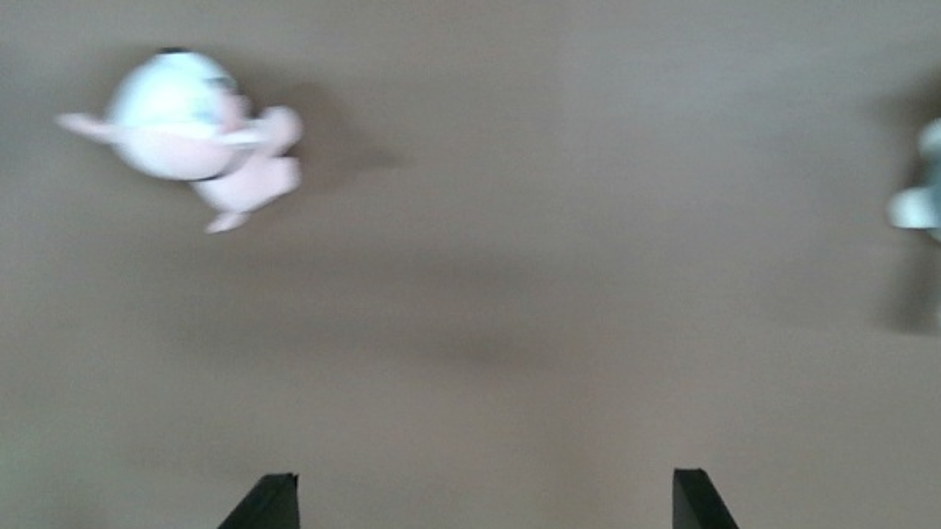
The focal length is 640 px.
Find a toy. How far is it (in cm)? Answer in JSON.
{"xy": [176, 122], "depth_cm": 53.2}
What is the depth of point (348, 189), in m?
0.69
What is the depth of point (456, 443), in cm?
72.8
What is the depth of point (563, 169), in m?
0.66
